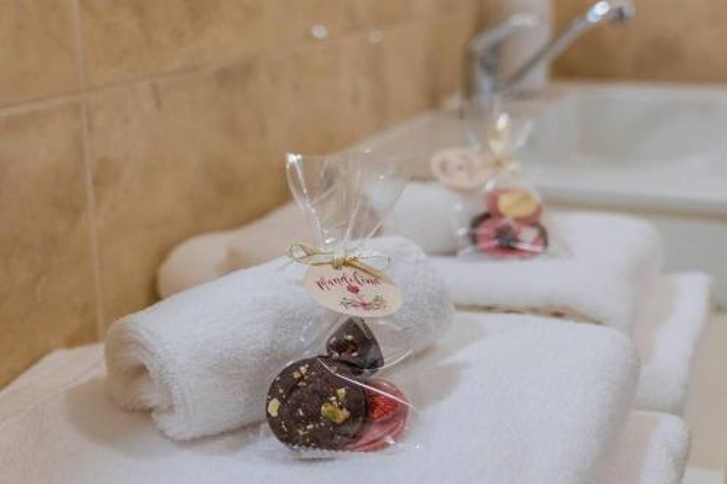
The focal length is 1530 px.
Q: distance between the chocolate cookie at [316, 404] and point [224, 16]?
approx. 41.6 cm

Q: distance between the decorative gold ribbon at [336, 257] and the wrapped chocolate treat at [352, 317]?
approx. 3.3 cm

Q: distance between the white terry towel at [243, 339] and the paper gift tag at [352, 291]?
approx. 6.1 cm

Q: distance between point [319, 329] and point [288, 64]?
approx. 43.7 cm

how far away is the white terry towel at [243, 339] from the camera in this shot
approx. 78.1 cm

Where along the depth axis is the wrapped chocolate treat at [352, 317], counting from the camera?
approx. 79.2 cm

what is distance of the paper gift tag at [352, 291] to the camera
approx. 78.5 cm

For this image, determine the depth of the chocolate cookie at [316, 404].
approx. 74.8 cm

